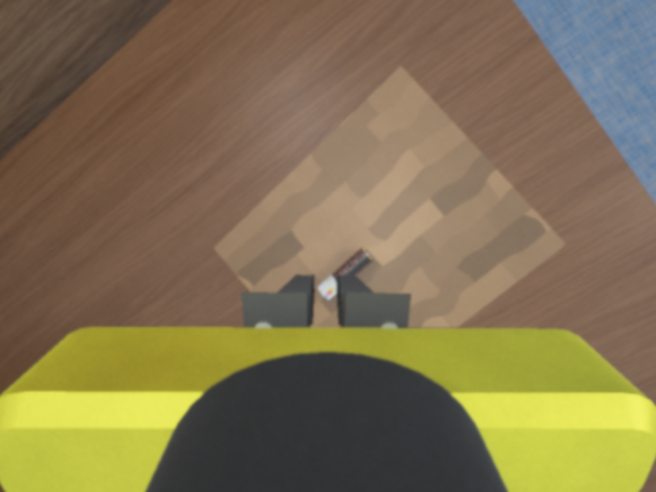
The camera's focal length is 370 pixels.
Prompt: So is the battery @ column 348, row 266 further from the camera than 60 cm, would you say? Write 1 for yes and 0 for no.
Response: 0

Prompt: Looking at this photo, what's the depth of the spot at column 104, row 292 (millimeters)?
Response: Around 508 mm

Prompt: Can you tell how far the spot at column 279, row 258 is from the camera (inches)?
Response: Around 17.9 in

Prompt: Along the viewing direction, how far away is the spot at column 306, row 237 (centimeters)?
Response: Around 44.6 cm

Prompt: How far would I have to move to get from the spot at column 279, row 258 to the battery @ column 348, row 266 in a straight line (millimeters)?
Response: Around 91 mm

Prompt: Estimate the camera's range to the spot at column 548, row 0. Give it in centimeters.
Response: Around 100.2 cm

